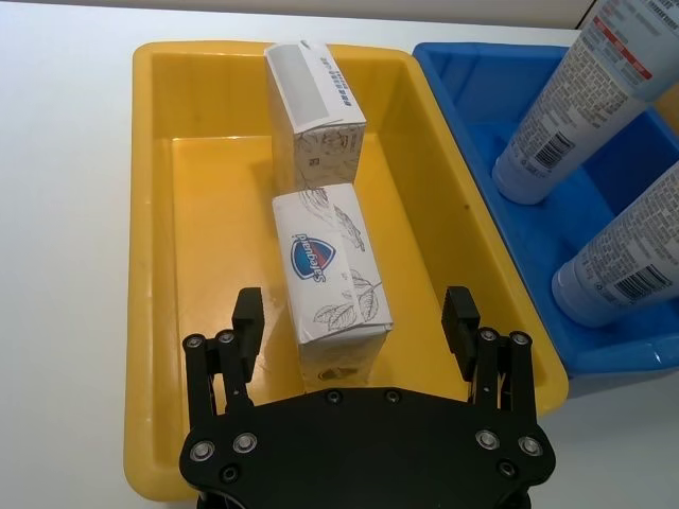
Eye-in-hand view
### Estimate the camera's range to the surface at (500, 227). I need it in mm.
234 millimeters.

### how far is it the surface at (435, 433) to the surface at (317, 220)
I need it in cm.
8.9 centimeters.

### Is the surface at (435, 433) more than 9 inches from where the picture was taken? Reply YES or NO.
NO.

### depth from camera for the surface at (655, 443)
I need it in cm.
24.8 centimeters.

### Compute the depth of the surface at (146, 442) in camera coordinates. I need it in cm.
15.5 centimeters.

